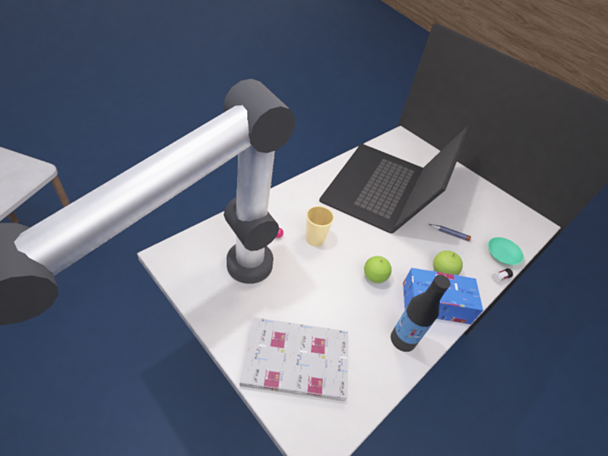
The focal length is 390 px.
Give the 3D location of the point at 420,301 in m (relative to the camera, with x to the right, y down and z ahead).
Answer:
(0.226, 0.142, 0.753)

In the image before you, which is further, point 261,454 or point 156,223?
point 156,223

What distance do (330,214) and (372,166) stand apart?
35.8 centimetres

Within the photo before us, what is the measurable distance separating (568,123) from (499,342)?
3.388 feet

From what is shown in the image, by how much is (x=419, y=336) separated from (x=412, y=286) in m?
0.133

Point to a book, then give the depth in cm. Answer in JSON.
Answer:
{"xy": [296, 359], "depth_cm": 79.8}

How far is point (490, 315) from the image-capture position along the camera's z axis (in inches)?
71.18

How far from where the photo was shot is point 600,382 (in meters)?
1.645

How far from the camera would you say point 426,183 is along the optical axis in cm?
110.2

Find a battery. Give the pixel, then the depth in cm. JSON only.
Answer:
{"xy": [502, 275], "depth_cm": 101.0}

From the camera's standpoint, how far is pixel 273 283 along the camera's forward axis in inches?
36.88

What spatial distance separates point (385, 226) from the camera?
1098 mm

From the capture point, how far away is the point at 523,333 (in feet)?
5.783

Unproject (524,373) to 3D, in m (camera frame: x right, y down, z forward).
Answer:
(0.925, 0.610, 1.630)

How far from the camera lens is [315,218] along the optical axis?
1.027m

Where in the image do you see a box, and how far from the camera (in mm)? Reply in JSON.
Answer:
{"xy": [454, 301], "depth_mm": 884}

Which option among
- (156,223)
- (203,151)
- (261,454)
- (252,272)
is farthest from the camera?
(156,223)

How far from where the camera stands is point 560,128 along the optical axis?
108.7 centimetres

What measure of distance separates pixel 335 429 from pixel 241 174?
1.679 feet

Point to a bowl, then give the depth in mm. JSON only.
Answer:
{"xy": [505, 251], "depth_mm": 1101}
